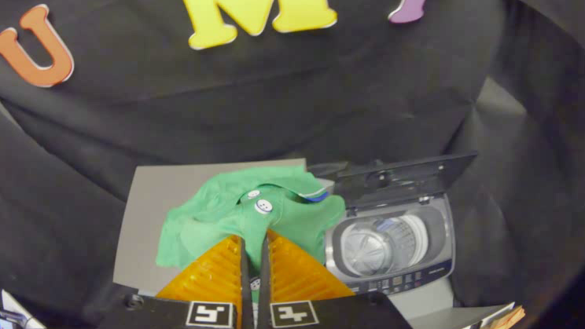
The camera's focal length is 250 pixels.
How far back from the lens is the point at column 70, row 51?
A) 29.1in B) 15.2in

B)

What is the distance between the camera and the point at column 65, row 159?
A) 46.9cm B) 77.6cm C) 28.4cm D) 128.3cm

B)

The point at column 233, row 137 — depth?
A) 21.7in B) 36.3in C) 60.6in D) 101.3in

B)

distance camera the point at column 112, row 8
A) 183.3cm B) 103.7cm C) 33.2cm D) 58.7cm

C)

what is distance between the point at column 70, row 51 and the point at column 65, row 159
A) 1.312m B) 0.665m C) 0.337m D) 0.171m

B)

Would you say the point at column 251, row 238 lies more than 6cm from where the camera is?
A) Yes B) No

A)

